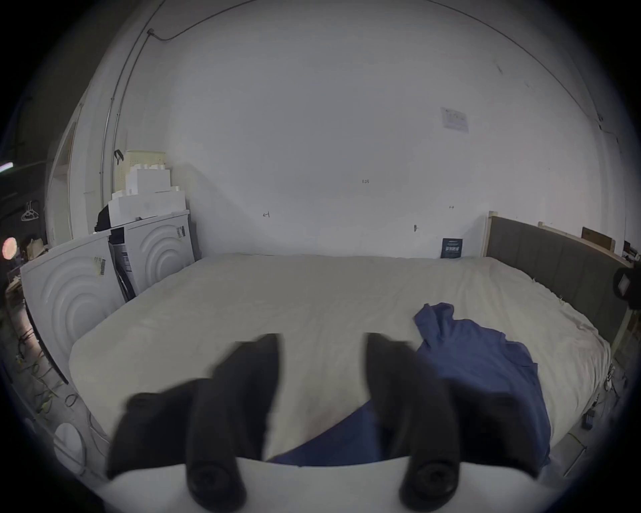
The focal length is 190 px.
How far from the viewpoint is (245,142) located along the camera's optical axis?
3.516 feet

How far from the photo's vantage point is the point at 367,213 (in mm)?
1143

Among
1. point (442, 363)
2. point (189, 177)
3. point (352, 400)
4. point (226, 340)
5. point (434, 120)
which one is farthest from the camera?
point (189, 177)

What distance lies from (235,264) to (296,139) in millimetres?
853

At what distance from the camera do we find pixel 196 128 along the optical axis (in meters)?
1.05

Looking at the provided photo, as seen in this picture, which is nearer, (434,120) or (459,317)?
(459,317)

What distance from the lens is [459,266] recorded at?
89.6 centimetres

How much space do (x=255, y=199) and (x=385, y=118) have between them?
1.01 meters

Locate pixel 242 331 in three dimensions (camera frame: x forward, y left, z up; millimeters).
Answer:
(484, 222, -210)

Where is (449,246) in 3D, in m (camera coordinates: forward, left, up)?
(1.134, -0.903, 0.077)

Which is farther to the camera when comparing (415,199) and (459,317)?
(415,199)

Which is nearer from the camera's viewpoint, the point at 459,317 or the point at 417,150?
the point at 459,317

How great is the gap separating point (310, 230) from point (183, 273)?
818 mm

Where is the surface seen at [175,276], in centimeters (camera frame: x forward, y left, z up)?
(83.5, 78.5, -10.3)

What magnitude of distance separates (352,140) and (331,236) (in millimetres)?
631

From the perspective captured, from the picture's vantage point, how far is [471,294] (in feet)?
1.95

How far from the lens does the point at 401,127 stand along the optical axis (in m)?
0.95

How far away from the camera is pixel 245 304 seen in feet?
2.05

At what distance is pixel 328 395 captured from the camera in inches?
12.03

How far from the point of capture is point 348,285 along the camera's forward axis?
0.76 meters

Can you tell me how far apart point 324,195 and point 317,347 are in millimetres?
925

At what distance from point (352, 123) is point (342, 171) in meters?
0.33

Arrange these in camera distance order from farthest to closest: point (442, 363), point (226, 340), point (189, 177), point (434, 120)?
1. point (189, 177)
2. point (434, 120)
3. point (226, 340)
4. point (442, 363)
